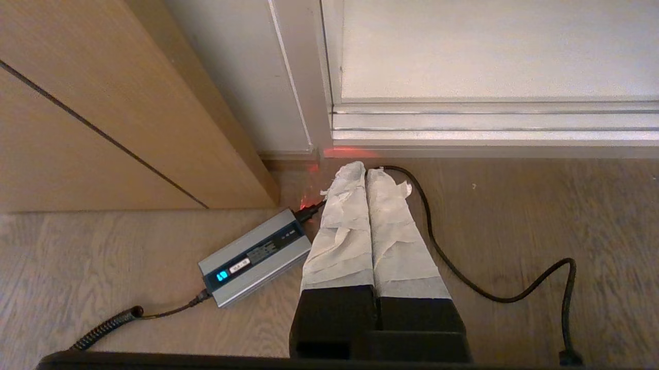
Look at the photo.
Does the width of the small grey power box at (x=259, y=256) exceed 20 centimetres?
no
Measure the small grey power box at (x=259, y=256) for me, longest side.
approx. 0.220 metres
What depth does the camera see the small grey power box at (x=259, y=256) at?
approx. 0.673 metres
